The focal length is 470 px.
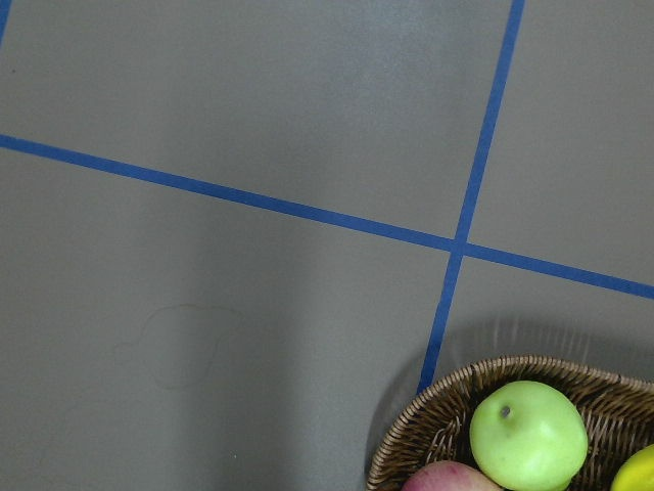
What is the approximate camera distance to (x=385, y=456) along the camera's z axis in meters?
0.344

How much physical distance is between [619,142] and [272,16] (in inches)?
11.54

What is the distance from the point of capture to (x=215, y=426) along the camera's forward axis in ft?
1.242

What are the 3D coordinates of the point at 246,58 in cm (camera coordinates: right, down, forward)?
(-6.4, -14.7, 37.5)

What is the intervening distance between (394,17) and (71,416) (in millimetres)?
412

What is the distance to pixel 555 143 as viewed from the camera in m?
0.373

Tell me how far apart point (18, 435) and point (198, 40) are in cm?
35.0

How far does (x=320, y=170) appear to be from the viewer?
37.6 centimetres

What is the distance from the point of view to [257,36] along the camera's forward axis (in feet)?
1.230

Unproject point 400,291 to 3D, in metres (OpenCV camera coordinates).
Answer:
(0.058, 0.038, 0.376)

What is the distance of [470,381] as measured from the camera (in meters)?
0.350

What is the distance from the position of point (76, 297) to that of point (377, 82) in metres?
0.296

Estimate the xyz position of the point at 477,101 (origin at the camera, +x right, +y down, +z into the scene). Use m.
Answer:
(0.119, -0.113, 0.374)

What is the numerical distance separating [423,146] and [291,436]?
0.254 m

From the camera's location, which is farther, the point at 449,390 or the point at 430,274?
the point at 430,274

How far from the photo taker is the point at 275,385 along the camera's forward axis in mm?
378

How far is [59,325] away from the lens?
0.379 metres

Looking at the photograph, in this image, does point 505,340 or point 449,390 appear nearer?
point 449,390

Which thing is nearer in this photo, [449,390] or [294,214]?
[449,390]

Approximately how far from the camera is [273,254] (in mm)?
377

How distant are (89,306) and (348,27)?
0.999 ft
